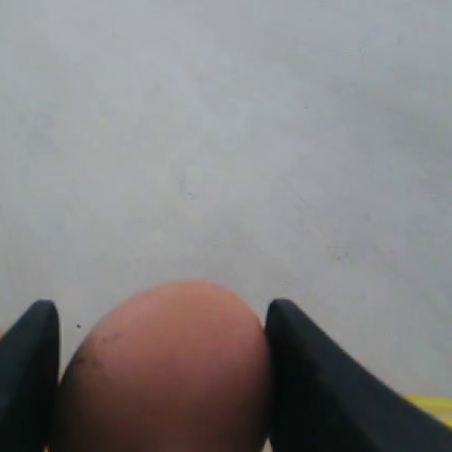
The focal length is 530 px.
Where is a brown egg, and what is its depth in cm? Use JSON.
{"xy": [164, 398], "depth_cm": 8.7}
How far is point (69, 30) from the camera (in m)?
0.386
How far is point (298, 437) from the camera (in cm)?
9.4
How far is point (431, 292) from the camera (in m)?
0.192
